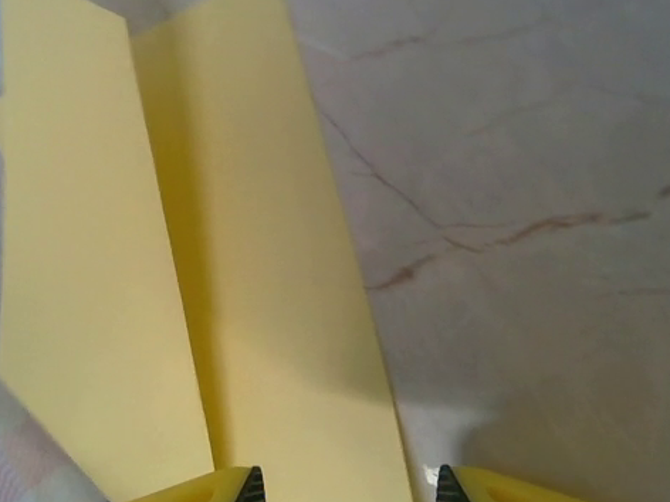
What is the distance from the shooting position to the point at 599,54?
0.056 meters

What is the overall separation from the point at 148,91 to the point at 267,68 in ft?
0.101

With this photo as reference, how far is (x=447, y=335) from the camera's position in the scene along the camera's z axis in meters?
0.082

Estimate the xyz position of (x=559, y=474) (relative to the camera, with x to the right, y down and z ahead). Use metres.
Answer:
(0.033, 0.033, 0.079)

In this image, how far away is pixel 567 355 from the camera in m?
0.071

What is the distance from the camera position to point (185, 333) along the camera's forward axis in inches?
4.74

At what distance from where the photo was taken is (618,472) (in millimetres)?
73

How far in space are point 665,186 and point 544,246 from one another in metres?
0.015

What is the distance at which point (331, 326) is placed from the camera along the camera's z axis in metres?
0.097

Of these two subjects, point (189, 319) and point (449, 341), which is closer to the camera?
point (449, 341)

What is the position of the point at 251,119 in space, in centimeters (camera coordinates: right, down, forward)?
(-1.3, -2.1, 9.0)

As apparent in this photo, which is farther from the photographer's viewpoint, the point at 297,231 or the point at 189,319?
the point at 189,319

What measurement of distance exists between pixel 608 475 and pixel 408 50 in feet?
0.206

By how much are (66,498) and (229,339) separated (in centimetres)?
22.2

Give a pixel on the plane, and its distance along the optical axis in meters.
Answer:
[247,295], 0.109 meters

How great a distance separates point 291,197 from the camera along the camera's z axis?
91 millimetres

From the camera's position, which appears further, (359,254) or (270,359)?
(270,359)

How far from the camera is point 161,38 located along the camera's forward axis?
0.313 ft
